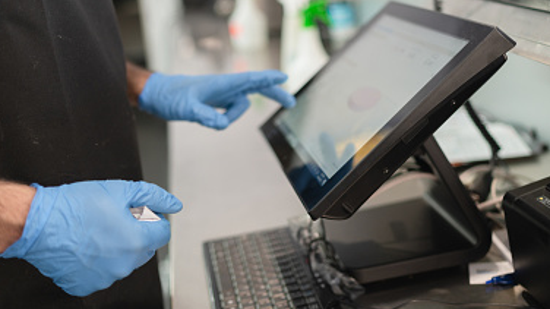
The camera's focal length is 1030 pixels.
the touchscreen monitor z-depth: 104 centimetres
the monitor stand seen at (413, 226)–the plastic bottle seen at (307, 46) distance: 73 centimetres
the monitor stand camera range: 111 centimetres
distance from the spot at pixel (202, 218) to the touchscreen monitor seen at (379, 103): 36 centimetres
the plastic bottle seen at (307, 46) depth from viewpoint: 179 centimetres
